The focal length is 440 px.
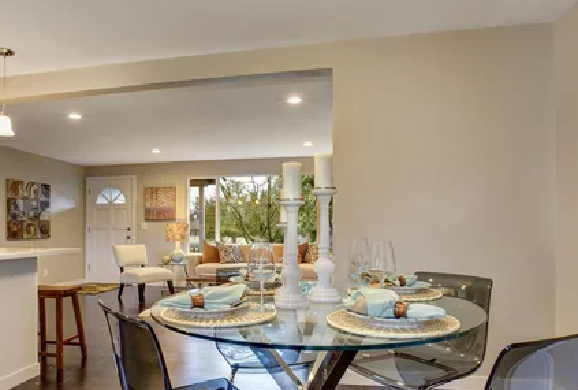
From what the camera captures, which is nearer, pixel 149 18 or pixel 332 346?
pixel 332 346

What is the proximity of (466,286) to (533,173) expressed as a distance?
1162 millimetres

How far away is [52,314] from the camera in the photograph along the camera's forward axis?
469cm

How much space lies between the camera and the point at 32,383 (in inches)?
106

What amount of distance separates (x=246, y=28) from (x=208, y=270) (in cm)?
466

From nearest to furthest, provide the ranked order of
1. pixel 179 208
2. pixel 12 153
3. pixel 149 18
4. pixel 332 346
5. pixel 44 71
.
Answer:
1. pixel 332 346
2. pixel 149 18
3. pixel 44 71
4. pixel 12 153
5. pixel 179 208

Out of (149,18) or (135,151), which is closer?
(149,18)

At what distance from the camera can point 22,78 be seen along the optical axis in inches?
139

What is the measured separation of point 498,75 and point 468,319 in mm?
2077

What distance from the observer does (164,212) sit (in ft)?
26.9

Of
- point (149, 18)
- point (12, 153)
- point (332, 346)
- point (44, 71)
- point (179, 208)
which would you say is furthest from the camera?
point (179, 208)

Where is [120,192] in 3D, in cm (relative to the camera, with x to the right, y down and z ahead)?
(-334, -5, 837)

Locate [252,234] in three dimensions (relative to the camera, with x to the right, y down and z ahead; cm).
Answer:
(-71, 76, 821)

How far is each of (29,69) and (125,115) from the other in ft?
4.88

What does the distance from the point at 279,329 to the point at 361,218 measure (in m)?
1.86

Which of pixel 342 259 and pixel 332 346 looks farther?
pixel 342 259

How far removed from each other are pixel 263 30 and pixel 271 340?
2.33m

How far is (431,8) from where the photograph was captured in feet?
9.04

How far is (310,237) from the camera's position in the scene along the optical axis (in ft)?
26.2

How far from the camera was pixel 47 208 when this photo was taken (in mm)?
7321

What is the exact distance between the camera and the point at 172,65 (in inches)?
131

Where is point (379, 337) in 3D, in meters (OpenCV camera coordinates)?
(0.24, 0.39, 1.20)

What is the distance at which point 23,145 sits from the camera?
6381mm
